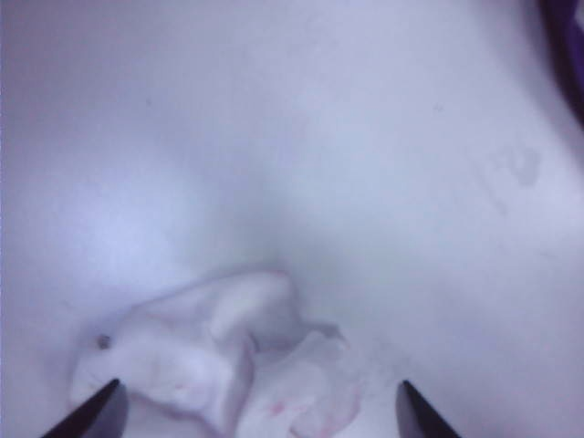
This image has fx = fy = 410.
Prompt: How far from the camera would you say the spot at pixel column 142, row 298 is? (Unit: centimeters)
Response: 14.2 centimeters.

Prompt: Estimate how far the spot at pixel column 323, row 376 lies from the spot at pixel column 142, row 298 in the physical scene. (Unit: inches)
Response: 2.7 inches.

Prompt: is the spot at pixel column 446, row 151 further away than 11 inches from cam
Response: Nope.

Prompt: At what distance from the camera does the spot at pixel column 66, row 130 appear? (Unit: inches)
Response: 5.5 inches.

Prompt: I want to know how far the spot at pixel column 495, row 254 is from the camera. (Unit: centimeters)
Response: 16.4 centimeters.

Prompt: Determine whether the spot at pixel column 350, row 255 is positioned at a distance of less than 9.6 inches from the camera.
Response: Yep.

